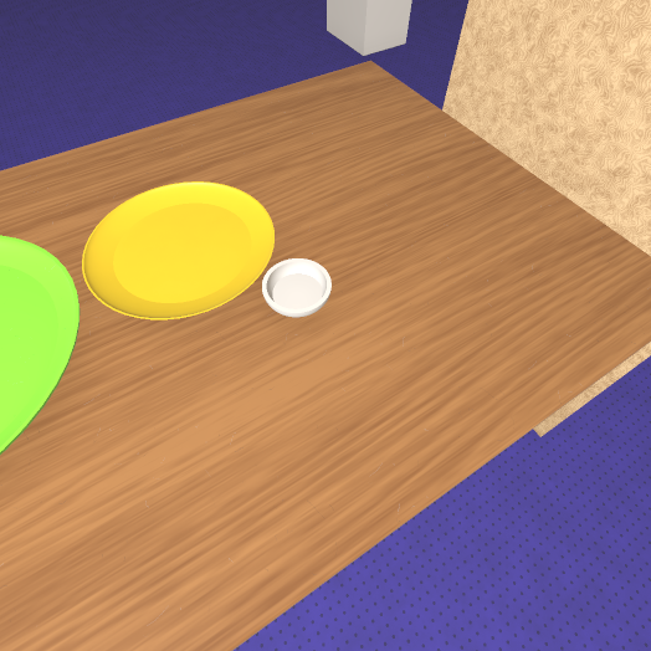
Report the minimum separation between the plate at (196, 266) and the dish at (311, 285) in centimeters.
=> 0.5
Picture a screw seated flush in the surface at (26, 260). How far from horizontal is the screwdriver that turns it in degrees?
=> 63
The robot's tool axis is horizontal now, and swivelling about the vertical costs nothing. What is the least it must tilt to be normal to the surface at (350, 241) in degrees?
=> 90
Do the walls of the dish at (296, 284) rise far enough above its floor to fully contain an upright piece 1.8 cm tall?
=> No.
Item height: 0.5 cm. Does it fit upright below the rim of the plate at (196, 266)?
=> Yes.
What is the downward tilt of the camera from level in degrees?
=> 57
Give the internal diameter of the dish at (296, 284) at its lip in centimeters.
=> 5.3
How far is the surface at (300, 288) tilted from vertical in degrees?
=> 90
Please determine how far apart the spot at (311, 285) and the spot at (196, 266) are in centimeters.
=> 10.9
